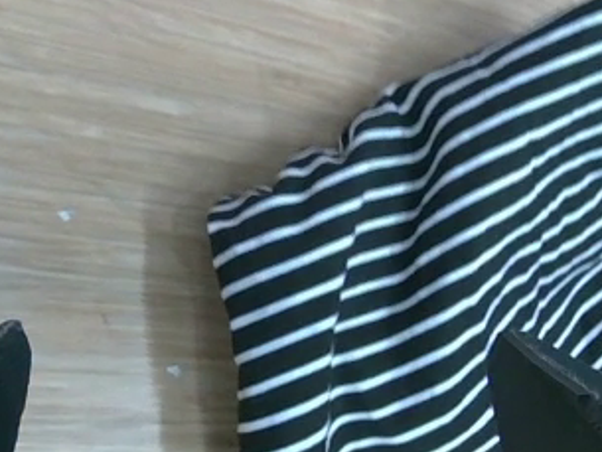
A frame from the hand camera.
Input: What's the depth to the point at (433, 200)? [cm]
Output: 25.0 centimetres
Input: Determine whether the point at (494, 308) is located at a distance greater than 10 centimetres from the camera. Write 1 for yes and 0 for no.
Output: 1
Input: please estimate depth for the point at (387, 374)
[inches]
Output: 9.5 inches
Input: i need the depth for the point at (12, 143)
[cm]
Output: 22.4 centimetres
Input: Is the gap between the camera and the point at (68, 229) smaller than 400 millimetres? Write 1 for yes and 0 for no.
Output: 1
